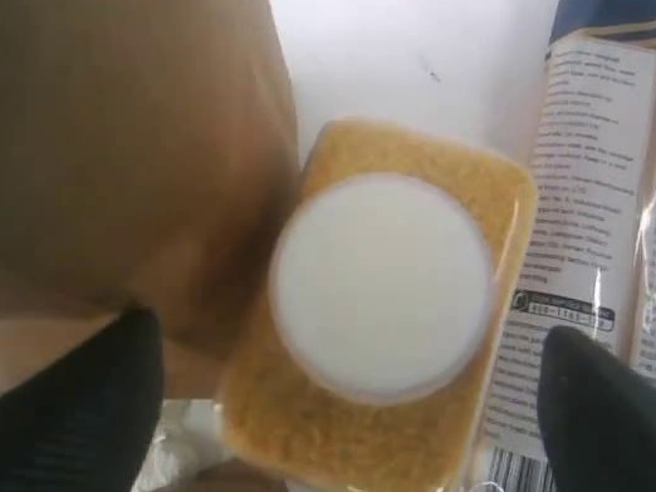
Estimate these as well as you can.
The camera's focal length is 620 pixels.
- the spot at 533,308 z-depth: 23.5 cm.
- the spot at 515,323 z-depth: 23.8 cm.
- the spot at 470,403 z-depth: 13.1 cm.
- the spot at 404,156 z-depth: 14.2 cm.
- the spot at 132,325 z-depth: 10.8 cm.
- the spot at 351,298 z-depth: 10.9 cm.
